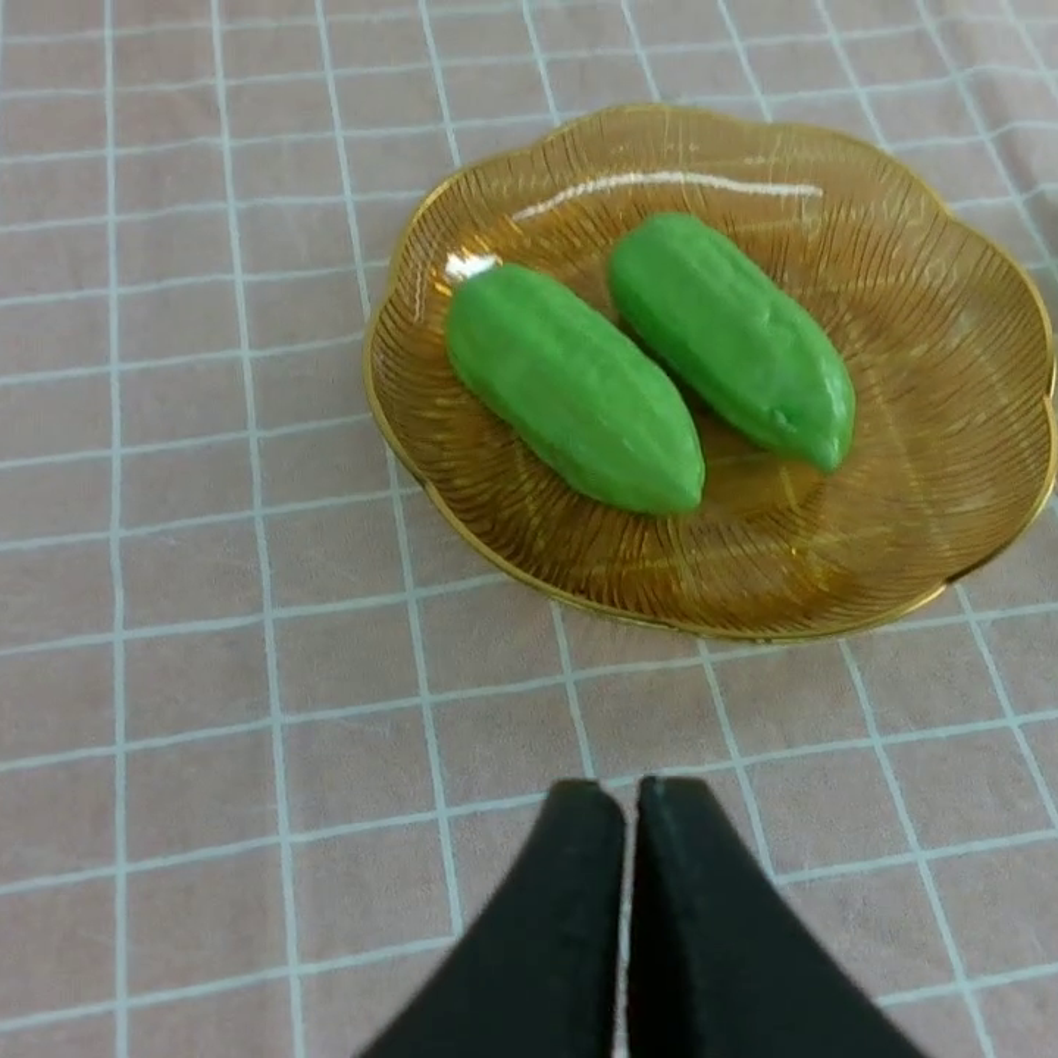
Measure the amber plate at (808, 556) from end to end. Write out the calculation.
Physical span ≈ 24.4 cm
Opposite edges: (373, 320), (1055, 428)
Apparent span = sqrt((1055 - 373)^2 + (428 - 320)^2) = 690 px
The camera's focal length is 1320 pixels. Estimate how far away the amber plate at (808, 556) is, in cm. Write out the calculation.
Depth = focal length * physical span / apparent span = 1320 * 24.4 / 690 = 46.7 cm
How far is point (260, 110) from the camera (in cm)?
57.9
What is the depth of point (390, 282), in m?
0.479
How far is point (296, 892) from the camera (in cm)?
39.0
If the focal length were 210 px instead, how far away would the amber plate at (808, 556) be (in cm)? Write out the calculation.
Depth = focal length * physical span / apparent span = 210 * 24.4 / 690 = 7.4 cm
